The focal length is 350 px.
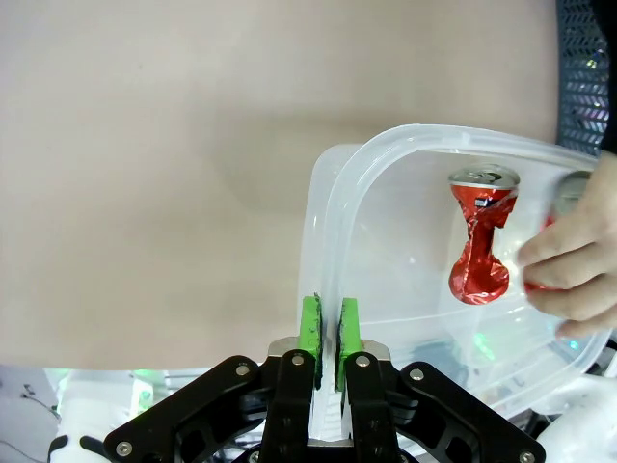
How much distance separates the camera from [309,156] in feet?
1.110

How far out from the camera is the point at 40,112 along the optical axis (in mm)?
251

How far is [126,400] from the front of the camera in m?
0.466

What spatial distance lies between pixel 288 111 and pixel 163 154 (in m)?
0.125

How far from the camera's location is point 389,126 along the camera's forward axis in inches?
13.69

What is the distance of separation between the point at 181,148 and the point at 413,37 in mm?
263

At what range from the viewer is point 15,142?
0.827ft

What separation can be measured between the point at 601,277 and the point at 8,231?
0.520m

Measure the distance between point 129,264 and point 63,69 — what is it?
0.209 m

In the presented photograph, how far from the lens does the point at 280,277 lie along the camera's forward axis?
1.235 ft

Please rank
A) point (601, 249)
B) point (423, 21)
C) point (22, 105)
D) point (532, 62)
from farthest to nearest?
1. point (532, 62)
2. point (423, 21)
3. point (22, 105)
4. point (601, 249)

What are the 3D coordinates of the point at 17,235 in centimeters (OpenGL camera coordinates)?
(-31.1, 0.1, -28.2)

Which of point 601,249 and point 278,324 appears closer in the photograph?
point 601,249

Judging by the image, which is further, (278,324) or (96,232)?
(278,324)

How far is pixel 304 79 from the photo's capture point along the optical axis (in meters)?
0.310

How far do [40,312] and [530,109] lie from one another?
670mm

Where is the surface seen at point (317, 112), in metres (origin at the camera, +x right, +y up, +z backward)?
(0.009, 0.120, -0.325)

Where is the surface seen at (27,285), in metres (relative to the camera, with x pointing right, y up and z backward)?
(-0.317, -0.055, -0.301)

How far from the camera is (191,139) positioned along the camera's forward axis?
0.998 ft

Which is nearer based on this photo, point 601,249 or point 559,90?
point 601,249

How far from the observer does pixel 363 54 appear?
314 millimetres

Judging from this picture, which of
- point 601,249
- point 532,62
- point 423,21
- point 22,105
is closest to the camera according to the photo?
point 601,249

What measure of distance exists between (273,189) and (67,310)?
0.272 m
